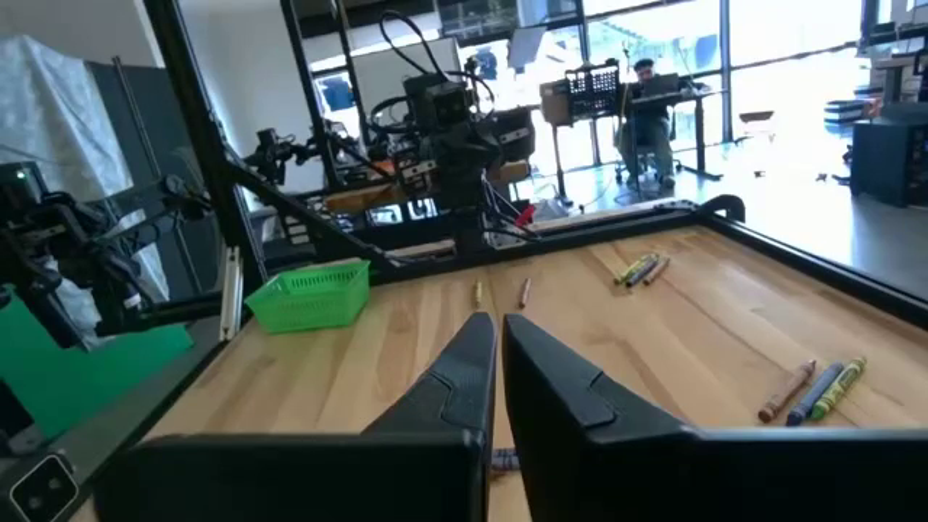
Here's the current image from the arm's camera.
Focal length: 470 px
A stop to keep the blue crayon near (798, 415) from being dragged toward the gripper should go on which side of the blue crayon near (798, 415), left or right, in the camera's view?
1: left
2: right
1
To get rid of the yellow-green crayon near (856, 367) with a single half-width crop, which side should I cut away, left or right?
1: left
2: right
2
